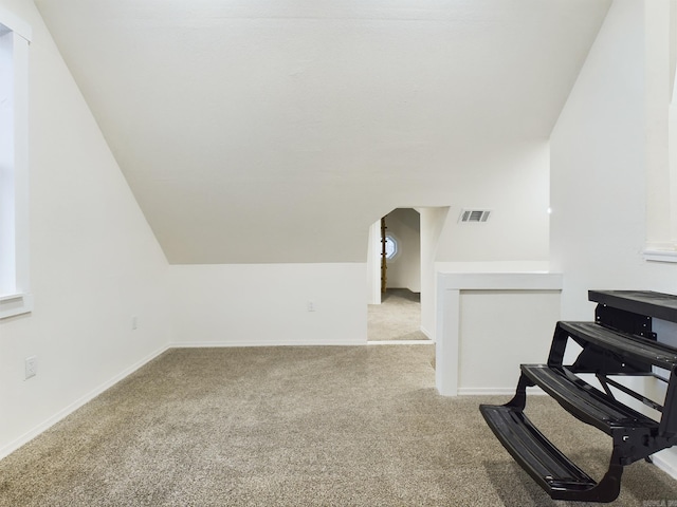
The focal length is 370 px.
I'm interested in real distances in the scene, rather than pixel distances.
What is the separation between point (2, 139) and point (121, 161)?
3.33ft

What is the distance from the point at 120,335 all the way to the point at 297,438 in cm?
189

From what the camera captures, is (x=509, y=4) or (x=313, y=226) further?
(x=313, y=226)

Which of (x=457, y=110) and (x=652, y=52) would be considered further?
(x=457, y=110)

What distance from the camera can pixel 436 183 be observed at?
331 cm

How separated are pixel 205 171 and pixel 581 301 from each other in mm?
2938

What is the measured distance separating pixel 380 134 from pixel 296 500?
2.40 meters

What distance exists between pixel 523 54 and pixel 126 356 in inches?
148

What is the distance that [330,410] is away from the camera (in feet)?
7.95

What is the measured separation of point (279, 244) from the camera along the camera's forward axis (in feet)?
12.4

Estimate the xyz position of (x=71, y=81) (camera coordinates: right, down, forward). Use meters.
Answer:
(-1.80, -1.16, 2.49)

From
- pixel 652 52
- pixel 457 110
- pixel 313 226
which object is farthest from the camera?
pixel 313 226

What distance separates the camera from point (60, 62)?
239 cm

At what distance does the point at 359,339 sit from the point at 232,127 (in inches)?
96.3

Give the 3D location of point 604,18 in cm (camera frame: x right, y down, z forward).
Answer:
(158, -140, 220)

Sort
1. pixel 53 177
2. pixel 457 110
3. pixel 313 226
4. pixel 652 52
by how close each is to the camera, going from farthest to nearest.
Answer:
pixel 313 226 → pixel 457 110 → pixel 53 177 → pixel 652 52

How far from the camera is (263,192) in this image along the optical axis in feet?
10.7

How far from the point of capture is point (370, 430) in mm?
2146

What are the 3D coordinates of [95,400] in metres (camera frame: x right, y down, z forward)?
(-1.69, 1.03, 2.57)

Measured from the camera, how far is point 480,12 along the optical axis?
220 cm

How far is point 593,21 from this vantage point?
222 cm

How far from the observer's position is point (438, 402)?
2510 mm

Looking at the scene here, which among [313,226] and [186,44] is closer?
[186,44]
